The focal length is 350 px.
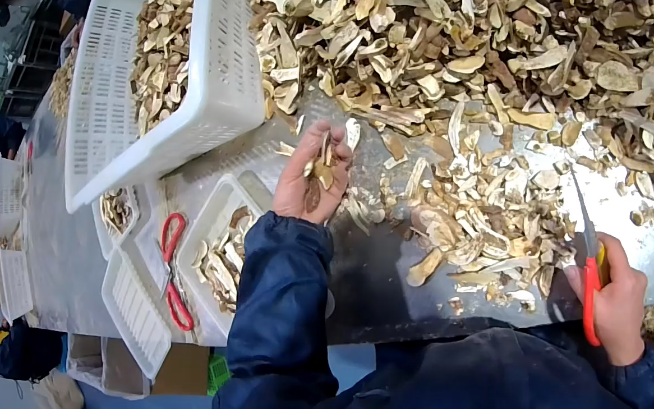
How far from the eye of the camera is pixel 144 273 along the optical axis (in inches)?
26.09

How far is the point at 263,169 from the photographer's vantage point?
1.691 ft

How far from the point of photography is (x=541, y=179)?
33.2 cm

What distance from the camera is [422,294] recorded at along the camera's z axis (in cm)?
40.5

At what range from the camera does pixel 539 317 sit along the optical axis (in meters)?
0.332

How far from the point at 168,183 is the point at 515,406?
0.655 meters

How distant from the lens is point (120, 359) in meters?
1.093

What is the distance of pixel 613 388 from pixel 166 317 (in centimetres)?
74.3

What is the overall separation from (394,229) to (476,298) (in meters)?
0.131

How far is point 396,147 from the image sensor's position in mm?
415

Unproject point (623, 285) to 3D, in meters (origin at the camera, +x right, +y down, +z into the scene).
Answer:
(0.274, 0.068, 0.227)

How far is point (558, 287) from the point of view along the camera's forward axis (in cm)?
32.9

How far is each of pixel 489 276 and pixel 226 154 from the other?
43.8 centimetres

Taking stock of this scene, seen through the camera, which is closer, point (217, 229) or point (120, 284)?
point (217, 229)

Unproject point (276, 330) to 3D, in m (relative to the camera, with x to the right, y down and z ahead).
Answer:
(-0.058, 0.131, 0.351)

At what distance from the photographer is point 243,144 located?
0.535 m

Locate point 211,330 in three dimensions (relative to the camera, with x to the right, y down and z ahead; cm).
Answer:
(-21.3, 21.1, 55.9)

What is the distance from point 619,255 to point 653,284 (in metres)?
0.120

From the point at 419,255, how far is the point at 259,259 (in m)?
0.188
